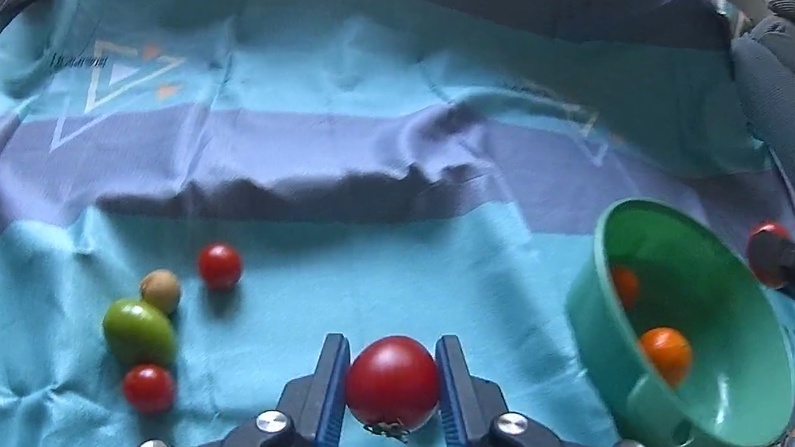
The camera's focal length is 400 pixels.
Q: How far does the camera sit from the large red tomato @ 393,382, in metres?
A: 0.103 metres.
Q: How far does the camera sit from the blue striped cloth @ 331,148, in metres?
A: 0.331 metres.
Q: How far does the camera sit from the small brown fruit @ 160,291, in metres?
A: 0.195 metres.
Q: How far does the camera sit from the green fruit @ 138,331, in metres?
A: 0.168 metres.
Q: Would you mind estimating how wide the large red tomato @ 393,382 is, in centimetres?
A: 2.8 centimetres.
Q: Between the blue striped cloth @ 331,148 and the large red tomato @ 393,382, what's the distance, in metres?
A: 0.265 metres.
